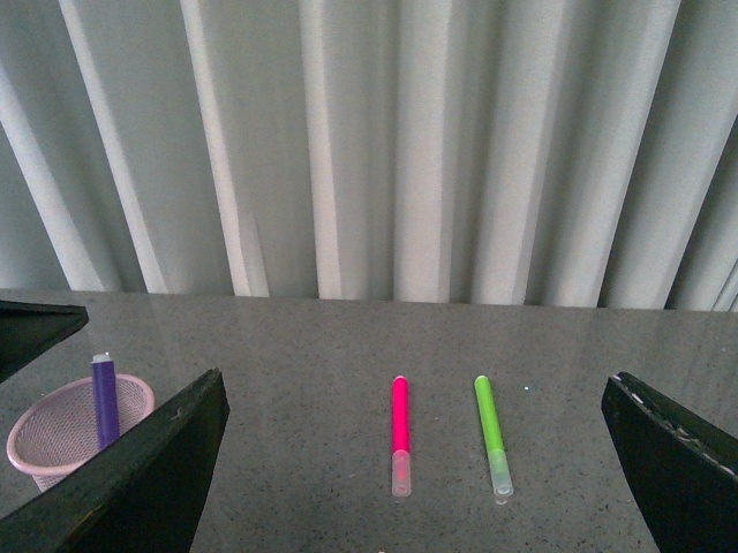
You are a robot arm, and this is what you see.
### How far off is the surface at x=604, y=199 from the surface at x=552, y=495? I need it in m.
~0.353 meters

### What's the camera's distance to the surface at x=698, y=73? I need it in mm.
~485 millimeters

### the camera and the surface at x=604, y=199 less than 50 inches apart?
Yes

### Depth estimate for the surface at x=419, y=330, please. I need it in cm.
~59.4 centimeters

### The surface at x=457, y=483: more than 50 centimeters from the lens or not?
No

